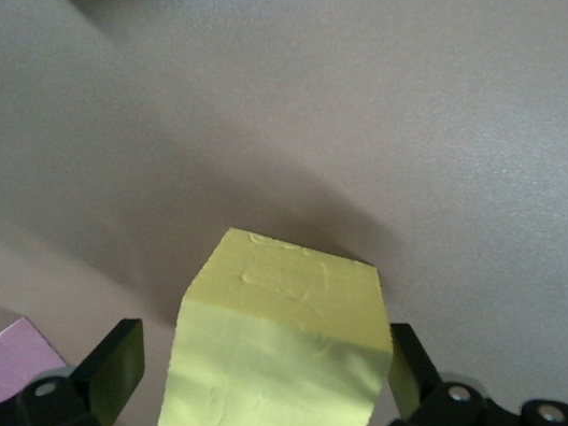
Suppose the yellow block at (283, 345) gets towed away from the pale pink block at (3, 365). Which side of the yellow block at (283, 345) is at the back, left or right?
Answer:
Left.
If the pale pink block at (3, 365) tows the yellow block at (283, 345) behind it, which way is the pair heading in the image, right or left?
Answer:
Left.
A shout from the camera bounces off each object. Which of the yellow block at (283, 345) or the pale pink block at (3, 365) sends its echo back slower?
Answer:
The pale pink block.
